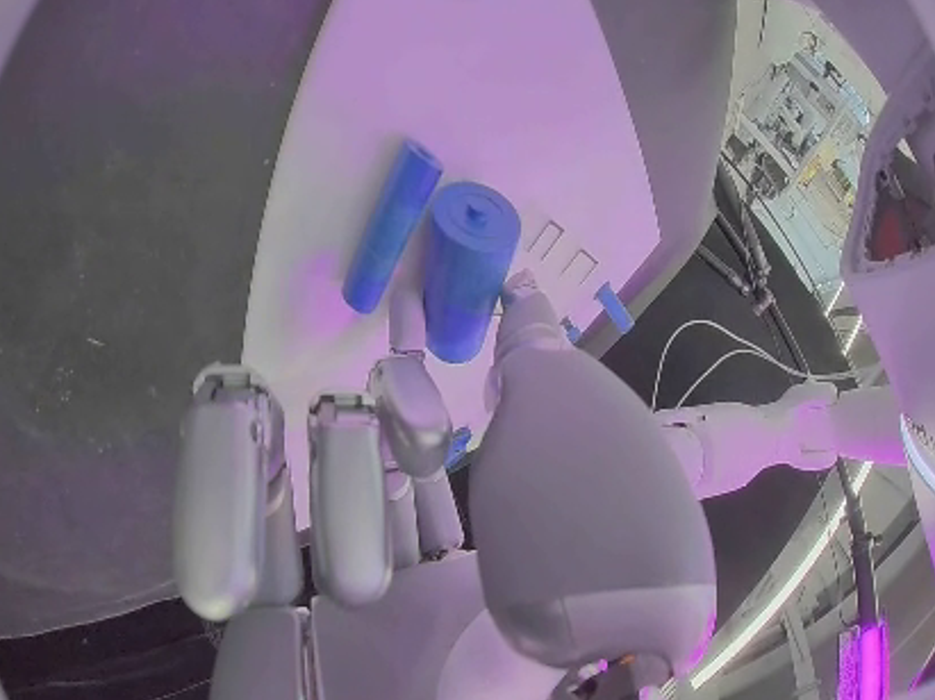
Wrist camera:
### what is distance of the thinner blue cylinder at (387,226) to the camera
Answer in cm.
8.7 centimeters from the camera.

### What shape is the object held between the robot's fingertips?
A cylinder

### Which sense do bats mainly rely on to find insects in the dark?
Hearing, through echolocation

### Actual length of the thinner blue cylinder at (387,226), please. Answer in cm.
Roughly 4.9 centimeters at its longest.

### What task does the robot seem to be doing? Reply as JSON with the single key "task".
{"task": "grasping a blue object above a white surface"}

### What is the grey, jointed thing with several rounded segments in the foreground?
It is a robotic hand.

